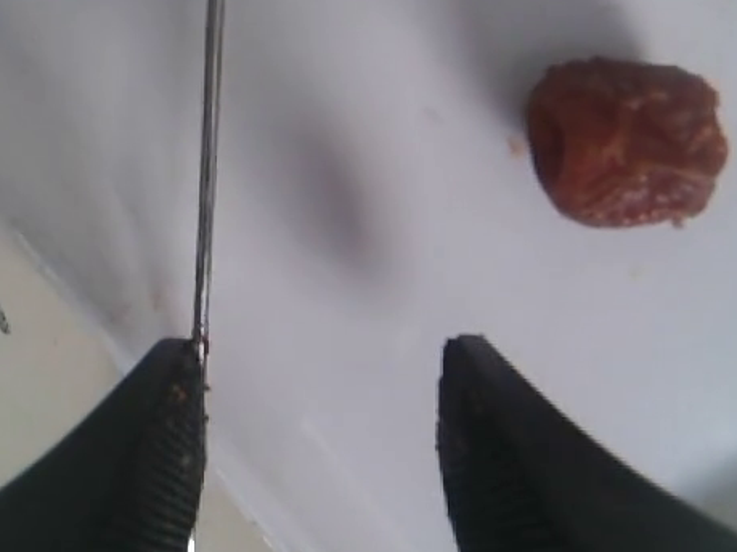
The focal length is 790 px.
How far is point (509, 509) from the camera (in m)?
0.085
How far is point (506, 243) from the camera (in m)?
0.134
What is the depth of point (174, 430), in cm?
9.7
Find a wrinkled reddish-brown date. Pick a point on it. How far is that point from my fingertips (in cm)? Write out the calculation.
Where the fingertips would meet: pixel (325, 398), depth ≈ 12.0 cm
Wrinkled reddish-brown date: pixel (630, 146), depth ≈ 10.3 cm
Ahead = object depth - fingertip depth = 10.3 - 12.0 = -1.7 cm
Right of the fingertips ≈ 3.9 cm
Down from the fingertips ≈ -3.7 cm
Total distance = sqrt(ahead^2 + right^2 + down^2) = sqrt((-1.7)^2 + 3.9^2 + (-3.7)^2) = 5.6 cm
